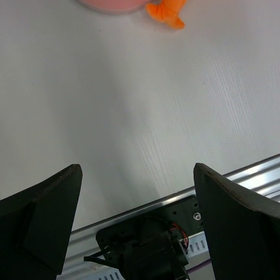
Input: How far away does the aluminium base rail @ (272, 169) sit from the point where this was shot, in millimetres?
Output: 415 mm.
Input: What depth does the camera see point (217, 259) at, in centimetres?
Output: 10.4 cm.
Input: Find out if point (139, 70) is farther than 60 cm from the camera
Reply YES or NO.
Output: NO.
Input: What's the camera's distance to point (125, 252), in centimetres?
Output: 31.0 cm.
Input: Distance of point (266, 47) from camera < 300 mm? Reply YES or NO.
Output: NO.
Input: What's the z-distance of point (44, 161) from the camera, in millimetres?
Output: 384 mm.
